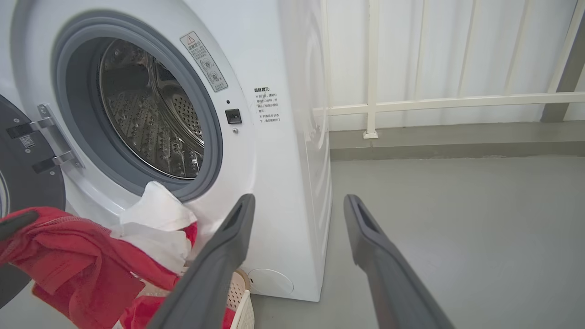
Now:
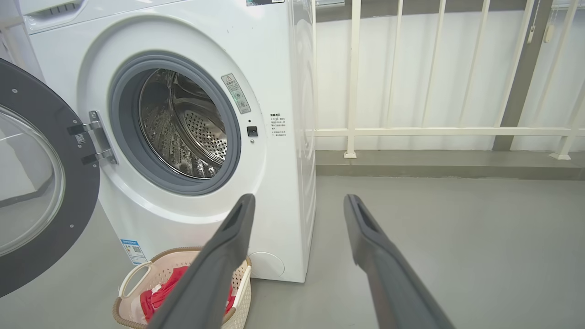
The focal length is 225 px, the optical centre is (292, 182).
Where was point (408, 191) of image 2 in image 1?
[442, 176]
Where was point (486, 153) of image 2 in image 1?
[534, 125]
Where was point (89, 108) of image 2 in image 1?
[36, 101]
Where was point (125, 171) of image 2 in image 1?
[94, 175]
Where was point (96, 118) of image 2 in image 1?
[46, 113]
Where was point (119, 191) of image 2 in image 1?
[91, 200]
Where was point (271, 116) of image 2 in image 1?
[256, 92]
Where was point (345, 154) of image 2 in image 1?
[365, 134]
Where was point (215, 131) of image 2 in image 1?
hidden
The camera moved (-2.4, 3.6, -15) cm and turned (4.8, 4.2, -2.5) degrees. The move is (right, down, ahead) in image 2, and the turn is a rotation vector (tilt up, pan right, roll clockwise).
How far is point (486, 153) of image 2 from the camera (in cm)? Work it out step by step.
In image 1: (534, 125)
Lens distortion: too large to triangulate
Estimated depth: about 135.7 cm
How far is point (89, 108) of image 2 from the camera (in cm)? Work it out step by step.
In image 1: (36, 101)
Lens distortion: too large to triangulate
Estimated depth: about 55.1 cm
